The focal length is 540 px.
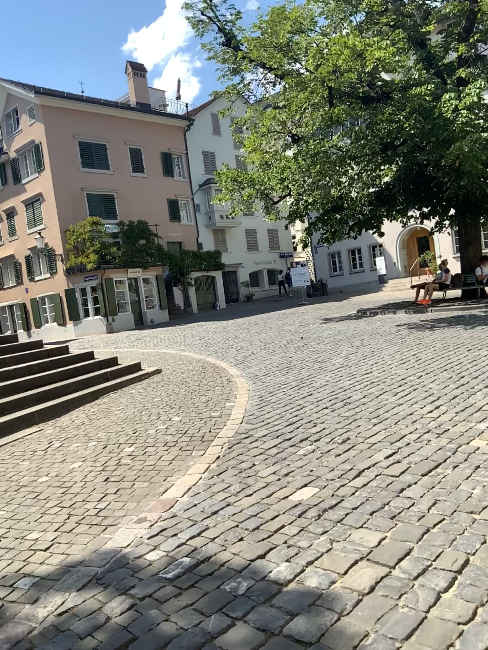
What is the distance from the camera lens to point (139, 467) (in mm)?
4215

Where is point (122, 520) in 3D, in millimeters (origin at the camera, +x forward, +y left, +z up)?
(3334, 757, -1216)

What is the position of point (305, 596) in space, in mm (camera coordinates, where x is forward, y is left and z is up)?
(2260, -250, -1143)

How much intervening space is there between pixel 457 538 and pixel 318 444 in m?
1.70

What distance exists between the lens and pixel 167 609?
2.30 meters

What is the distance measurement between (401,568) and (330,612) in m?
0.42

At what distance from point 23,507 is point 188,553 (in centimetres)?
145

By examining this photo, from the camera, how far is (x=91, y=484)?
394 centimetres

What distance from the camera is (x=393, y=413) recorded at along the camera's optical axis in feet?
15.4

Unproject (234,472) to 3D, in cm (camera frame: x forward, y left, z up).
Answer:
(389, 8, -107)

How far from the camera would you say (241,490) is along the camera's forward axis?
353 cm

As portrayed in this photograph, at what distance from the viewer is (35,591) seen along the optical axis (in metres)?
2.62

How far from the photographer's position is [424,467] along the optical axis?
11.4 ft

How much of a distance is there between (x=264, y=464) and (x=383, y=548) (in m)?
1.48

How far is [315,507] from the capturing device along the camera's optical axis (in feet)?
10.2

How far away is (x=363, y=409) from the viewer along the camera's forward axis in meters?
4.99
